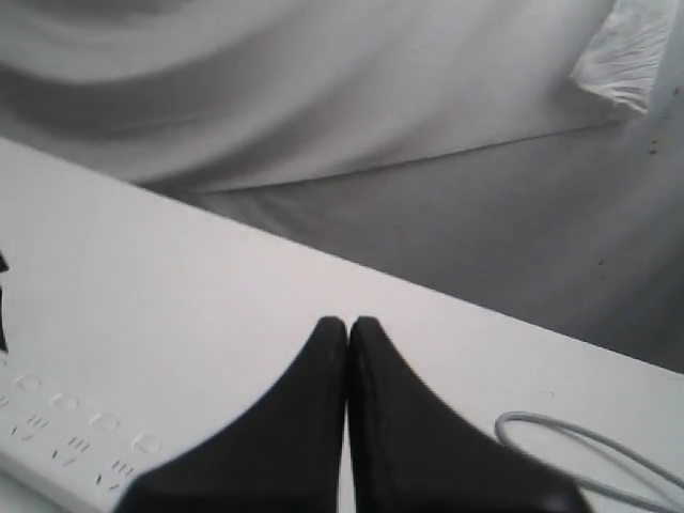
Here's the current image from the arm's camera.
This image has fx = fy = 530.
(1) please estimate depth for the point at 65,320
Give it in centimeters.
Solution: 54.4 cm
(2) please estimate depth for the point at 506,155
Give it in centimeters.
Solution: 102.6 cm
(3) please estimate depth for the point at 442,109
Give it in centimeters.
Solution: 102.6 cm
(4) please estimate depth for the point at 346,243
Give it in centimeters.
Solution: 122.5 cm
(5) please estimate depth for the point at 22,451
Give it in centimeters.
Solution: 37.3 cm
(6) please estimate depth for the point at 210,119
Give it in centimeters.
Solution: 121.4 cm
